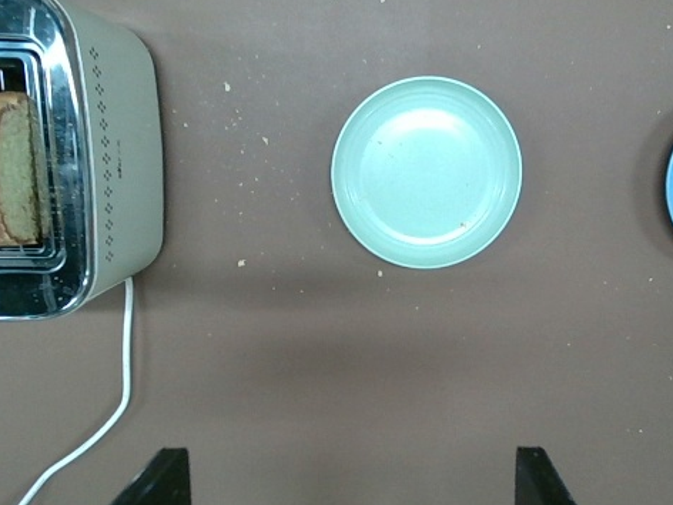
With respect to the gripper, is the bread slice seen at [0, 121] located on the left or on the right?
Answer: left
With respect to the gripper, is the toaster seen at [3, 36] located on the left or on the right?
Answer: left
would 100 mm of forward travel leave the gripper short of the toaster
Return a boolean.
Answer: true
Distance the end effector must still advance to come level with the bread slice seen at [0, 121]? I need it in mm. A rough figure will do.
Answer: 205
